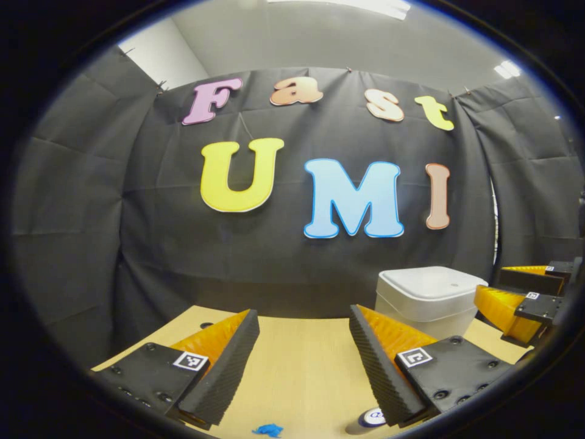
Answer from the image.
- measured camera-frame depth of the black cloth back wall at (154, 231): 0.73m
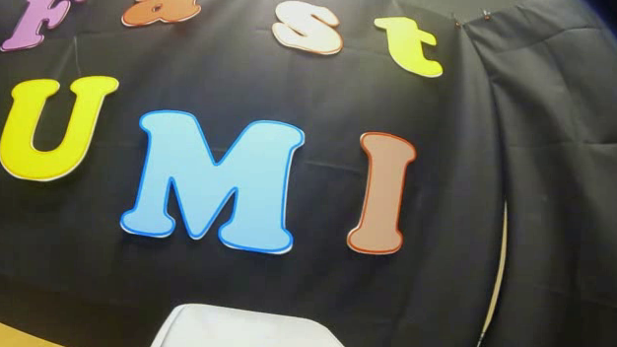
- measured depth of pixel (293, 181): 0.64m
